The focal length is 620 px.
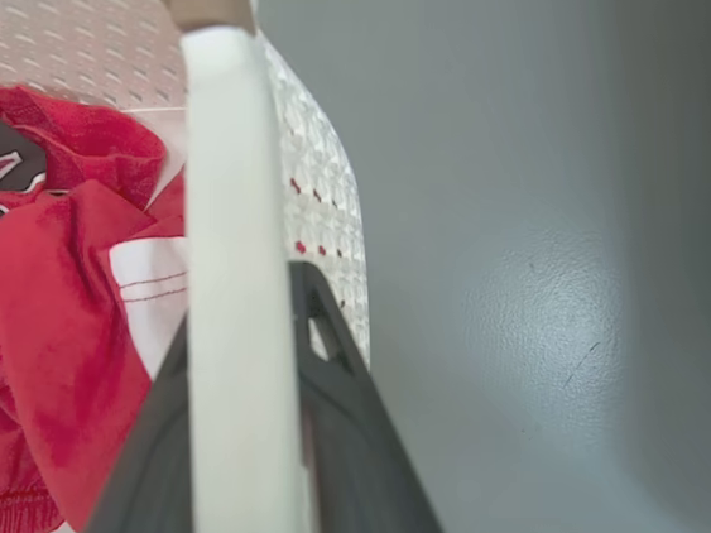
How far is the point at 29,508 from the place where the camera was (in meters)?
0.19

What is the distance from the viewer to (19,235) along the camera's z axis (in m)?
0.15

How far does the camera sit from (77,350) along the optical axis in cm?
16.0

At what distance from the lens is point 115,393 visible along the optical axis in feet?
0.54

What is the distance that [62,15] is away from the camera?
0.502 feet

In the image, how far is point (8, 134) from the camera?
0.18 m

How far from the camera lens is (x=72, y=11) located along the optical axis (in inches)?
5.97
